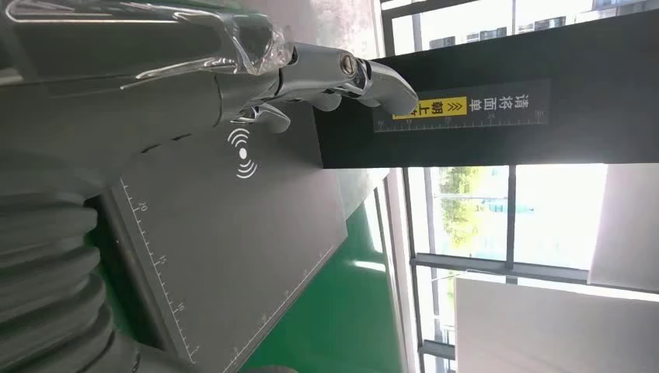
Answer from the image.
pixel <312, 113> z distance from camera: 0.458 meters
